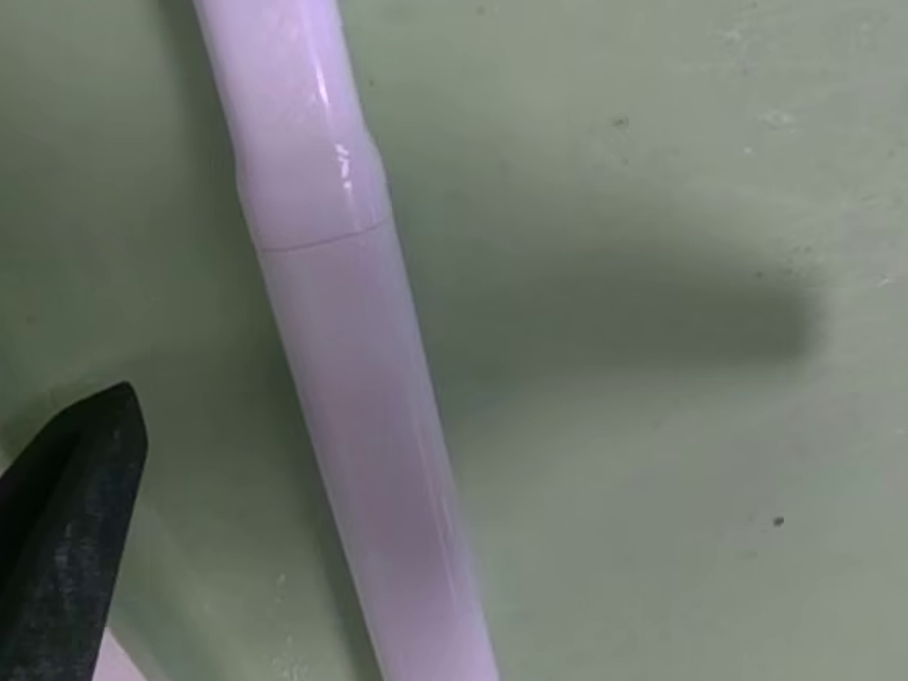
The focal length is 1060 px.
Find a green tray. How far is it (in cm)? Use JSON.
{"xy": [889, 196], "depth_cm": 13.3}
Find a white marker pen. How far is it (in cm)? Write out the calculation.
Position in the image: (356, 410)
Edge pixels: (300, 399), (427, 368)
Size in pixels = √((427 − 300)² + (399 − 368)²) = 131 px
Physical size ≈ 1.5 cm
Distance from the camera = focal length × physical size / size in pixels = 1060 × 1.5 / 131 = 12.1 cm
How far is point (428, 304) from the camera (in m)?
0.133
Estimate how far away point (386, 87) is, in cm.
11.9
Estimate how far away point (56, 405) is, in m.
0.133
